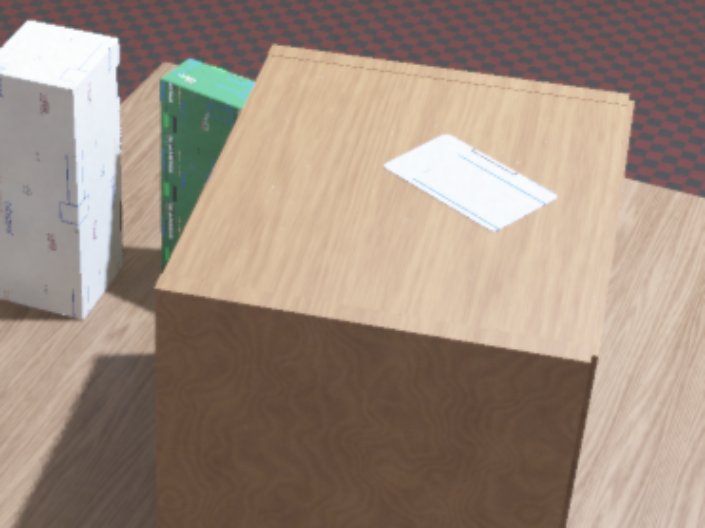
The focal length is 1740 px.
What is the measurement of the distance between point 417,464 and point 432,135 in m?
0.210

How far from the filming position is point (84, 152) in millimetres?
1203

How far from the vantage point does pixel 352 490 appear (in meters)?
0.954

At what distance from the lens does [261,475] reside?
0.961m

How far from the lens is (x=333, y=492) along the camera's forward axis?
3.142 feet

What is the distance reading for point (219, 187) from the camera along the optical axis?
0.980 metres

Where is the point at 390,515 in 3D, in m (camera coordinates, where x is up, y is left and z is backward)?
(-0.139, -0.021, -0.959)

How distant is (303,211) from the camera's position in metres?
0.965

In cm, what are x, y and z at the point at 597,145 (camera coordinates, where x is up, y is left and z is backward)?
(7.0, -14.3, -103.8)

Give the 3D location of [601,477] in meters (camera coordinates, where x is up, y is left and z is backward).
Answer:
(-0.143, -0.166, -1.174)

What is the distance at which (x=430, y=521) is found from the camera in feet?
3.135

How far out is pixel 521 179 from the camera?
3.287 ft

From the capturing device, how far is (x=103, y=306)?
129.0 cm
